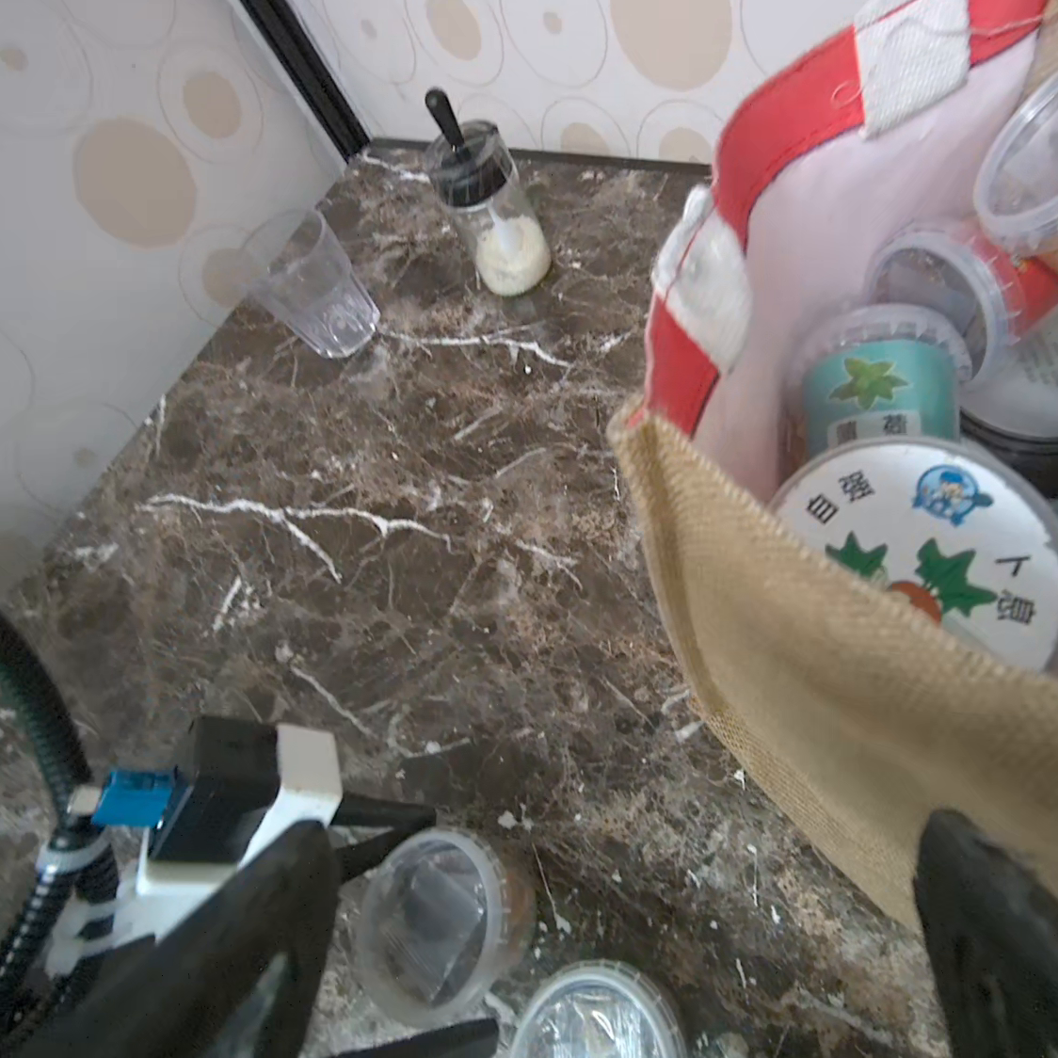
> Tell me if the jar @ (493,220) would slide into a 5in opening without touching the sides.
Yes.
> How far from the camera would you say the jar @ (493,220) is (inches)? No need to be exact.
Somewhere near 19in.
